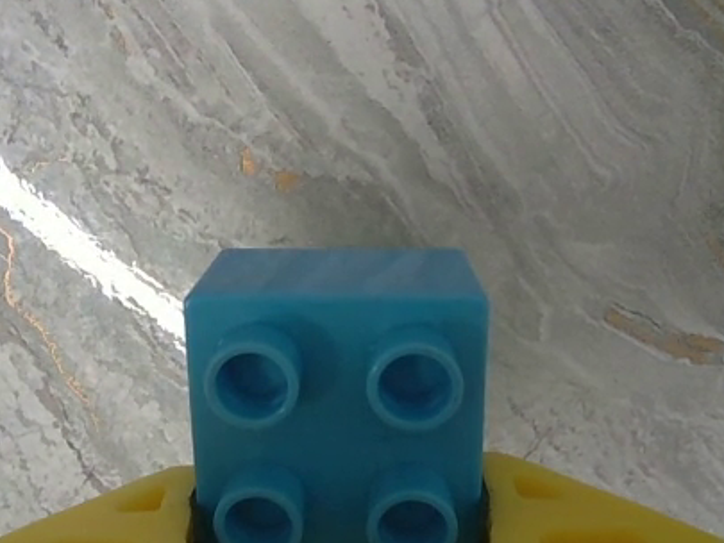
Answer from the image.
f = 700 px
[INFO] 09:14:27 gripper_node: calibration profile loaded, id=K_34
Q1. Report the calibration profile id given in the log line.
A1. The id is K_34.

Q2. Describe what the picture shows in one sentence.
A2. A blue toy brick with four round hollow studs is held between two yellow gripper fingers above a grey, stone-patterned surface with white and rust-coloured streaks.

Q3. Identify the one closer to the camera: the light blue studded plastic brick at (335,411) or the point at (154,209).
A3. the light blue studded plastic brick at (335,411)

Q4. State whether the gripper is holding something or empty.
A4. The gripper is holding something between its two fingers.

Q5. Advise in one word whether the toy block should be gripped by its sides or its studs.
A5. Sides

